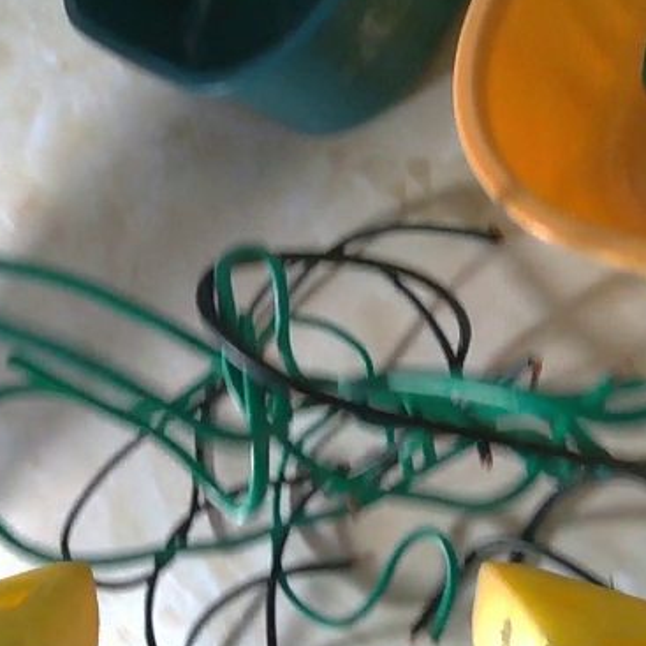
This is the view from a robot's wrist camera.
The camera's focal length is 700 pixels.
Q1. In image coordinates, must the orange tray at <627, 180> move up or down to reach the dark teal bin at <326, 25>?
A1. Up

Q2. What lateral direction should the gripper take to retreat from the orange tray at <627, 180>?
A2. Left

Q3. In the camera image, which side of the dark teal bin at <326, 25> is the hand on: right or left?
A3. Left

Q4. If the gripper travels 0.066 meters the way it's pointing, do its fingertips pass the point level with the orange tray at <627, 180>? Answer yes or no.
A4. No

